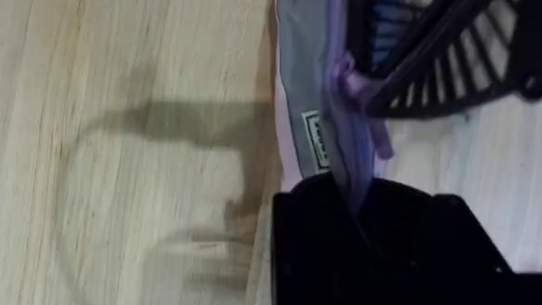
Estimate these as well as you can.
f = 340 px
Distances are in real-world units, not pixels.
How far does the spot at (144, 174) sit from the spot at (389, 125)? about 188mm
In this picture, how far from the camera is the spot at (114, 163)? about 241mm
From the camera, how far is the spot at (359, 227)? about 145mm
